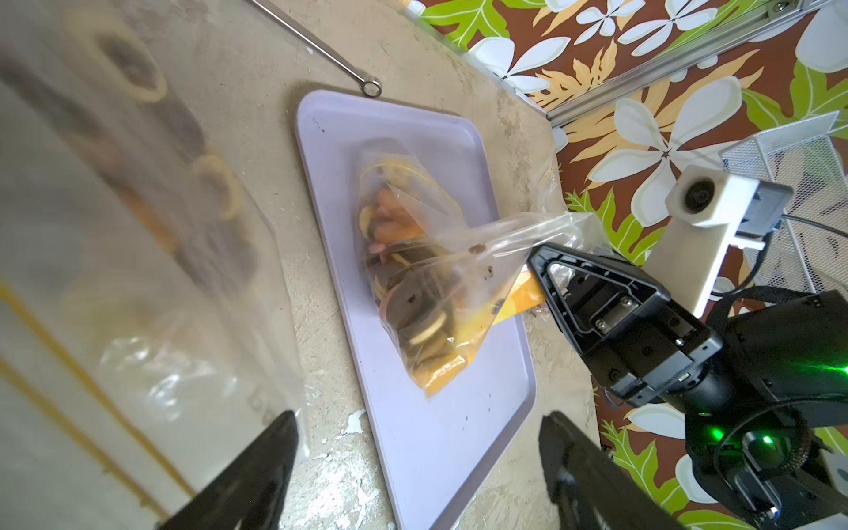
Question: The lavender tray near (436,436) — how far ahead of the fingertips along the approach axis?
Answer: About 12.7 centimeters.

Question: How much should the hand move in the plane at right angles to the fingers to point right at the lavender tray near (436,436)?
Answer: Right by 1.4 centimeters, down by 18.9 centimeters.

